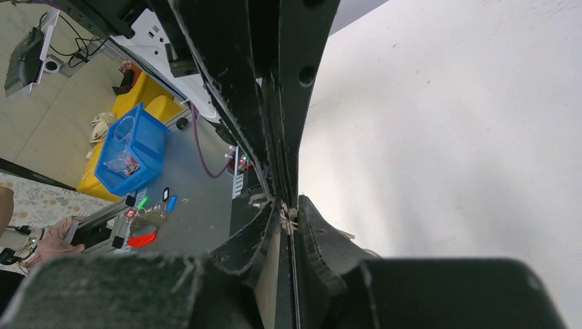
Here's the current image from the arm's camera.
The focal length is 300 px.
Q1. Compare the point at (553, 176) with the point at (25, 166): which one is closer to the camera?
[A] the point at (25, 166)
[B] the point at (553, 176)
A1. [B] the point at (553, 176)

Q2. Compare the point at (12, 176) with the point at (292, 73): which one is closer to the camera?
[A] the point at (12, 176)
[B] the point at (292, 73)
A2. [B] the point at (292, 73)

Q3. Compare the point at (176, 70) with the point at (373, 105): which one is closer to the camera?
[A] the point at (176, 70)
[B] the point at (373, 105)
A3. [A] the point at (176, 70)

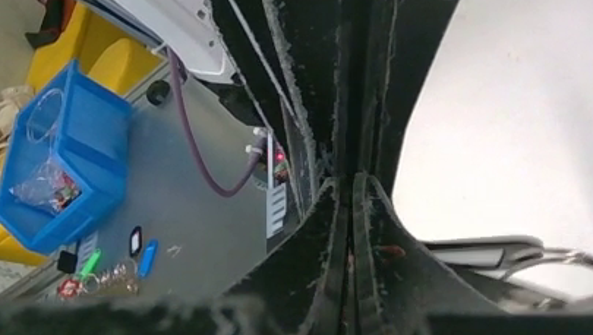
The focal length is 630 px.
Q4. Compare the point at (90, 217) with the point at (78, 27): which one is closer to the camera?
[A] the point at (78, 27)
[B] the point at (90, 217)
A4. [B] the point at (90, 217)

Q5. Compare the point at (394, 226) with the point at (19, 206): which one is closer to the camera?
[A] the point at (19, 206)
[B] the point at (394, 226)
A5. [B] the point at (394, 226)

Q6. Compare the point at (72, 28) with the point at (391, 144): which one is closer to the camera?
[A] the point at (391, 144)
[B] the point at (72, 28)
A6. [A] the point at (391, 144)

